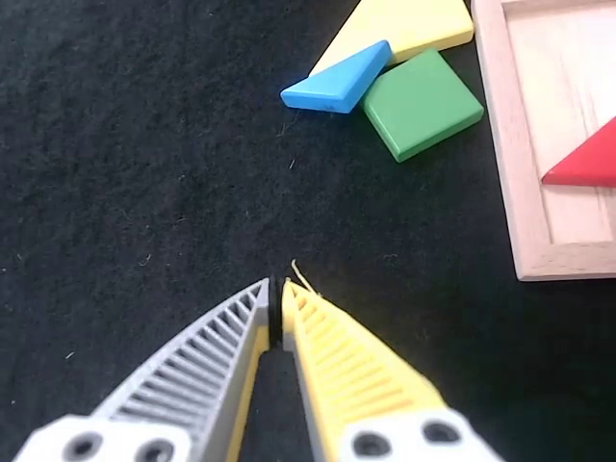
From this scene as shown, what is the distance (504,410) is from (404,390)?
2.87 inches

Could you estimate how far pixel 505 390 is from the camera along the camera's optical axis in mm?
141

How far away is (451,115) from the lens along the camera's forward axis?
16.5 cm

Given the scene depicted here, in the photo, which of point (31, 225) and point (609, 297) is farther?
point (31, 225)

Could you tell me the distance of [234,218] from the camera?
0.177m

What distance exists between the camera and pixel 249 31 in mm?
206

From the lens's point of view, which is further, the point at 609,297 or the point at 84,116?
the point at 84,116

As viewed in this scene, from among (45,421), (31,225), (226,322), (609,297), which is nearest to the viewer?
(226,322)

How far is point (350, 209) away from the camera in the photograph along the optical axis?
0.168 m

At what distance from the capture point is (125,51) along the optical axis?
8.55 inches

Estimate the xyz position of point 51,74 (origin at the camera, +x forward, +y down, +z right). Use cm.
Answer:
(22.3, -7.6, -12.5)

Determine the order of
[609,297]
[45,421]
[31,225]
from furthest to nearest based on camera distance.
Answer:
[31,225] → [45,421] → [609,297]

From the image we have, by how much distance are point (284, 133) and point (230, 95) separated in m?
0.033

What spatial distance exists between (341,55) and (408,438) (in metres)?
0.152

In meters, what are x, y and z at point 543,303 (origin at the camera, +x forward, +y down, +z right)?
(0.146, 0.026, 0.082)

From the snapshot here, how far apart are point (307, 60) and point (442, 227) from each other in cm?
9.5

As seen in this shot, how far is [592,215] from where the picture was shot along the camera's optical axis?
149mm

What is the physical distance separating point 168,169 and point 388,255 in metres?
0.101

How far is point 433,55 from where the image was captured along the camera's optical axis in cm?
17.6

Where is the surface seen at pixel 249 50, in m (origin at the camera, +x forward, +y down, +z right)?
(0.202, -0.080, -0.022)

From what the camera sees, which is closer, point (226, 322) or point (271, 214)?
point (226, 322)

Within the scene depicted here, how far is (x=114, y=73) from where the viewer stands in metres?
0.214

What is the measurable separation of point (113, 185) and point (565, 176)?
178 millimetres
